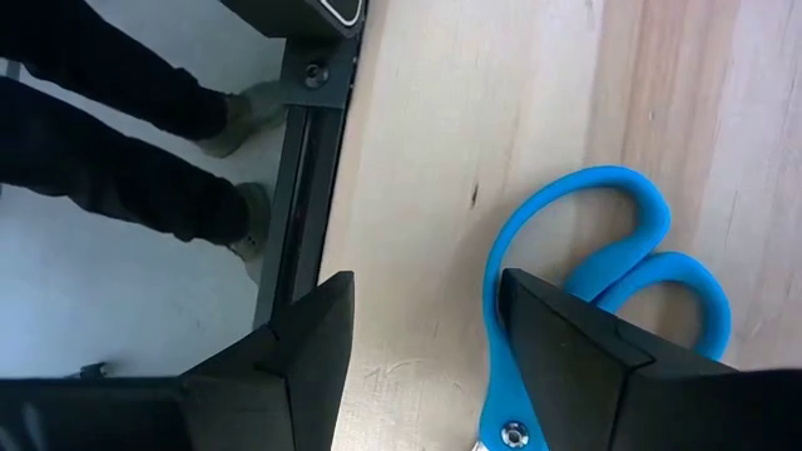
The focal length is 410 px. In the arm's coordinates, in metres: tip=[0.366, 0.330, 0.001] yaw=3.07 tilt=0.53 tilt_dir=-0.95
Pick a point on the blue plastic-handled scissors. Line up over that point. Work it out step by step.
Blue plastic-handled scissors: pixel (622, 268)
Going straight down, the gripper lands at: (442, 290)
Offset right in the picture ≈ 0.045 m
Offset up in the picture ≈ 0.007 m
Picture right, in the arm's axes = (cos(yaw), sin(yaw)) = (cos(3.07), sin(3.07)) = (-0.997, 0.072)
Picture up, in the arm's axes = (-sin(yaw), cos(yaw)) = (-0.072, -0.997)
Move = offset right × picture right + offset up × picture up = 0.045 × (-0.997, 0.072) + 0.007 × (-0.072, -0.997) = (-0.045, -0.004) m
Target = tip + move = (0.366, 0.330) + (-0.045, -0.004) = (0.321, 0.326) m
Distance to move = √((-0.045)² + (-0.004)²) = 0.045 m
Lined up already (within 0.02 m)? 0.045 ≥ 0.02, so no
